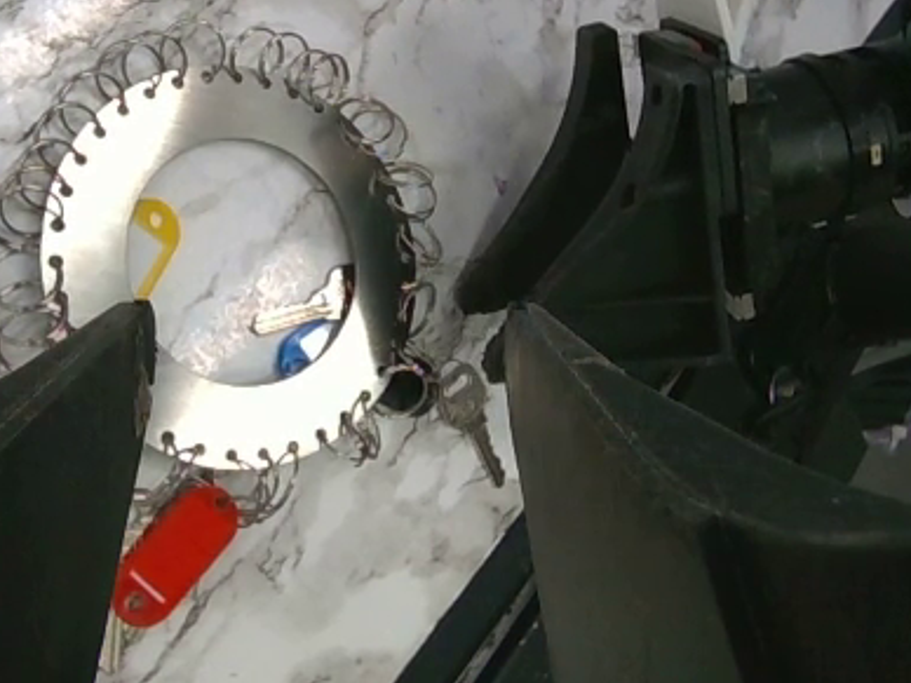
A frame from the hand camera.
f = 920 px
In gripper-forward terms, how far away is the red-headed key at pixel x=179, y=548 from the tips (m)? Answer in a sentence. The approach-axis offset between the TCP and the red-headed key at pixel x=179, y=548 is 0.022 m.
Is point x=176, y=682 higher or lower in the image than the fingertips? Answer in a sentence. In the image, point x=176, y=682 appears lower than the fingertips.
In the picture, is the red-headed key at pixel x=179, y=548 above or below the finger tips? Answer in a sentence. The red-headed key at pixel x=179, y=548 appears below the finger tips in the picture.
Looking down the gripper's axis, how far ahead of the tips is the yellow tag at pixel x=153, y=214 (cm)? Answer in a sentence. In the gripper's forward direction, the gap from the tips to the yellow tag at pixel x=153, y=214 measures 11.6 cm.
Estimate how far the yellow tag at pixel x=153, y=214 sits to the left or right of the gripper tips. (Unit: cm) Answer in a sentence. Lining my fingers up with the yellow tag at pixel x=153, y=214 takes a sideways move of 6.5 cm to the left.
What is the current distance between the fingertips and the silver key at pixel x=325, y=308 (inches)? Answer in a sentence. Right now, the silver key at pixel x=325, y=308 is 7.6 in from the gripper tips.
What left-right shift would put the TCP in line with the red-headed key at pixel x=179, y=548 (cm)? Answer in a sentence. To line the gripper up with the red-headed key at pixel x=179, y=548, it needs to move 5.2 cm to the left.
